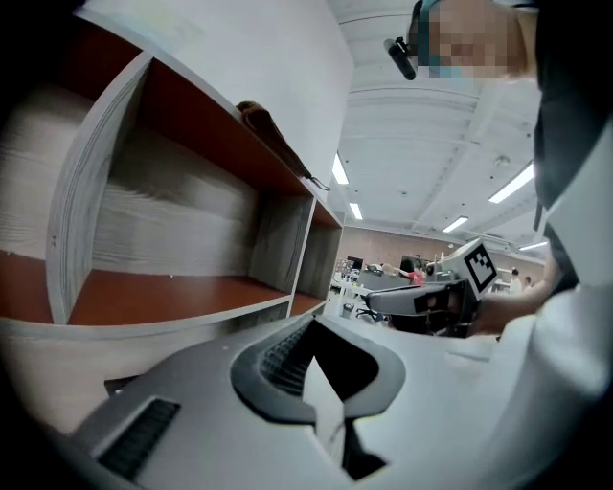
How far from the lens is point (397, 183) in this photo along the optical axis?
8.284 feet

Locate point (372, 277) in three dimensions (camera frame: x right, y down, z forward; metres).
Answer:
(1.074, 0.545, 2.256)

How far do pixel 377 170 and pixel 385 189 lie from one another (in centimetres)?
67.4

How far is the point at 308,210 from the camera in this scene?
0.293m

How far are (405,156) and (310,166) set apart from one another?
88.09 inches

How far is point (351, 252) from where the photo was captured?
17.064ft

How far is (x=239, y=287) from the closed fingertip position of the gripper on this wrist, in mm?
189

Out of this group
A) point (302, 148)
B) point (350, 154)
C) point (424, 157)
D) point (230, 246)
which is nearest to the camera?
point (230, 246)

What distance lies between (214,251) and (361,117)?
2131 mm

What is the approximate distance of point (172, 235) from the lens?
18.2cm

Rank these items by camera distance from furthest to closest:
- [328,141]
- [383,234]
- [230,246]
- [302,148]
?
[383,234] > [328,141] > [302,148] > [230,246]

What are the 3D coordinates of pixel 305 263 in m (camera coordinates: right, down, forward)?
(-0.009, 0.075, 0.555)

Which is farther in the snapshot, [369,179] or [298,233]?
[369,179]

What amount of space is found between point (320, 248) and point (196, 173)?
1.443ft

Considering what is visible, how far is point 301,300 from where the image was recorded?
44.0 cm

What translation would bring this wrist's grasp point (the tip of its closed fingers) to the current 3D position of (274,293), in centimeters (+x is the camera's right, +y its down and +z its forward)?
(-7.1, 4.0, 15.5)

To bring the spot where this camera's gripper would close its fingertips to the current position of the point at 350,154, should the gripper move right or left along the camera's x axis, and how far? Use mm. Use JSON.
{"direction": "right", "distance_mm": 711}

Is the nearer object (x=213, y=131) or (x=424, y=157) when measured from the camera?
(x=213, y=131)

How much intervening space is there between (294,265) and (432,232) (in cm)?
559.1

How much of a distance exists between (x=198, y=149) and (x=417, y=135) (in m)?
2.335

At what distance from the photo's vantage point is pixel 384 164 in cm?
213.0

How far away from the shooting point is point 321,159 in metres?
0.579

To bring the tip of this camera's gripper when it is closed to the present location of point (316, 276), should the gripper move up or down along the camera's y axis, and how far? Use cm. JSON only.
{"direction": "down", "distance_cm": 6.6}

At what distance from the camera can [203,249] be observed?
23.3 centimetres

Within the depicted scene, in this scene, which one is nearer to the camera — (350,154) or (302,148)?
(302,148)

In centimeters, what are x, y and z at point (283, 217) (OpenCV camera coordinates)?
(-5.2, -5.9, 31.6)

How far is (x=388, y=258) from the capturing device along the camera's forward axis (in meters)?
4.684
